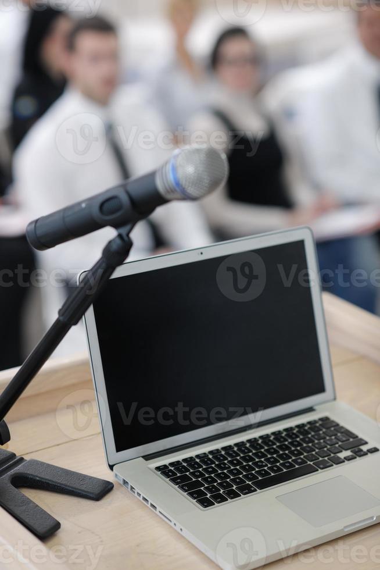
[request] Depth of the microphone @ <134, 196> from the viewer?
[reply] I'd say 4 feet.
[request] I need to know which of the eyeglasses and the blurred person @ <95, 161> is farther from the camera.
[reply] The eyeglasses is farther.
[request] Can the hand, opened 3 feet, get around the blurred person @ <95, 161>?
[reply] Yes.
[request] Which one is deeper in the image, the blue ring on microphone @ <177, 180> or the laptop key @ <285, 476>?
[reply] The laptop key lies farther out.
